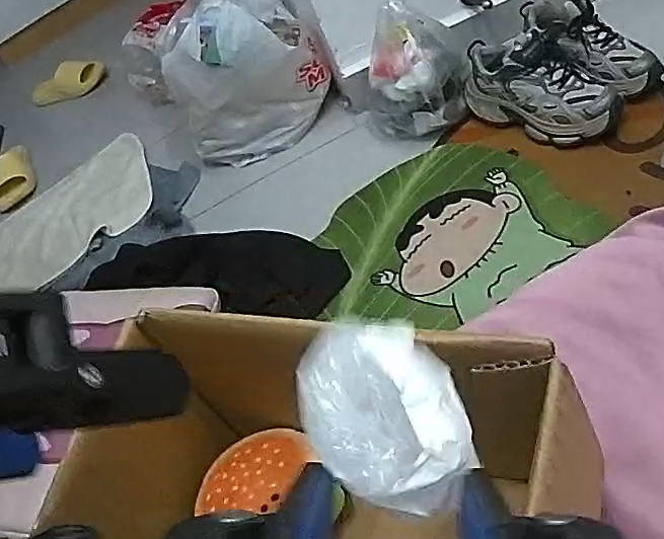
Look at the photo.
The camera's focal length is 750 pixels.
Q1. How far is pixel (161, 116) away from pixel (566, 31), in meters?
A1. As the crow flies, pixel (161, 116) to pixel (566, 31) is 0.83 metres.

Q2. In this picture, how far from the camera is pixel (216, 223), in meters?
A2. The estimated depth of pixel (216, 223) from the camera is 1.22 metres.

Q3. What depth would a depth sensor at the camera report for pixel (224, 435), in meters?
A3. From where the picture was taken, pixel (224, 435) is about 0.31 metres away.

Q4. depth check: pixel (81, 186) vs pixel (359, 47), which is farther
A4. In terms of distance to the camera, between pixel (81, 186) and pixel (359, 47) the larger belongs to pixel (81, 186).

Q5. Which is nearer to us in this shot, pixel (566, 31) or pixel (161, 116)?
A5. Of pixel (566, 31) and pixel (161, 116), the camera is closer to pixel (566, 31).

Q6. Any idea how far pixel (347, 246) is from pixel (224, 435), in meters?
A6. Measured point to point, pixel (347, 246) and pixel (224, 435) are 0.76 metres apart.

